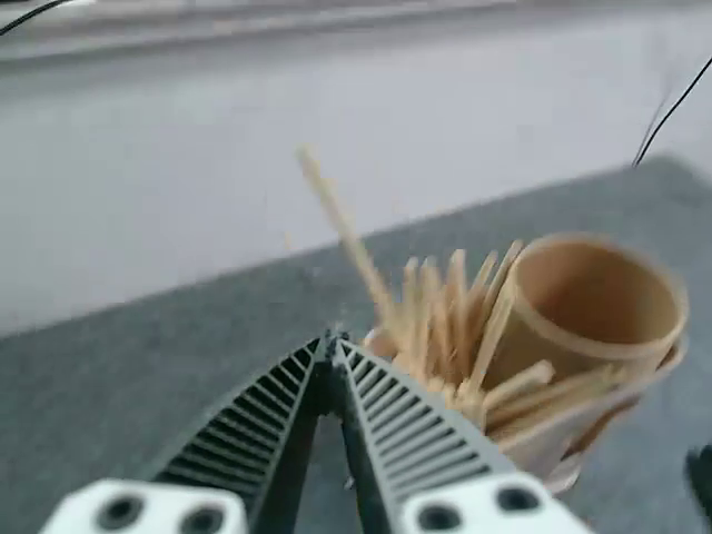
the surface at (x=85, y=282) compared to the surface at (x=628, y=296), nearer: The surface at (x=628, y=296)
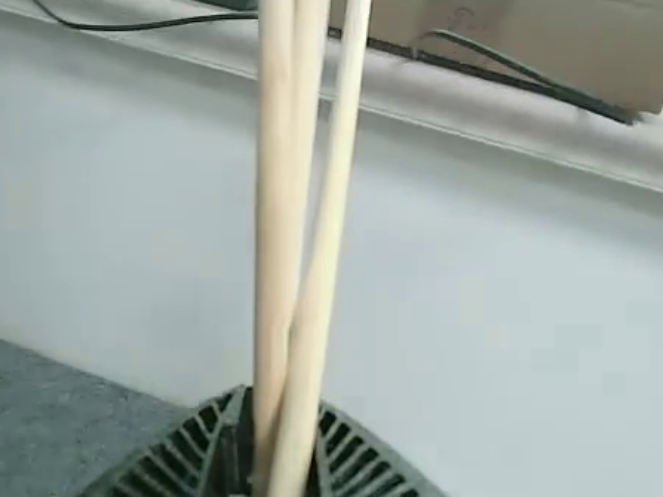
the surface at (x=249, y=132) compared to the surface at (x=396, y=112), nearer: The surface at (x=396, y=112)
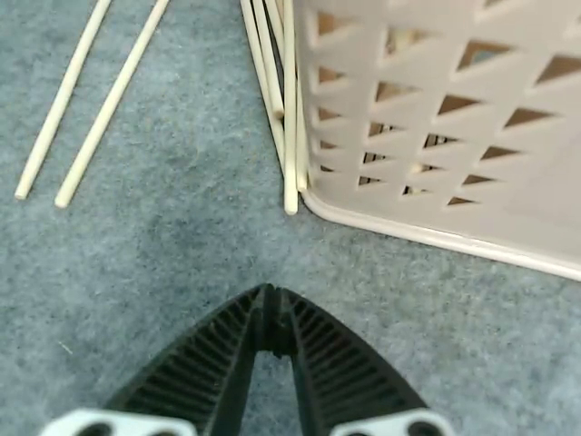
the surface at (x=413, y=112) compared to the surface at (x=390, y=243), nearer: The surface at (x=413, y=112)
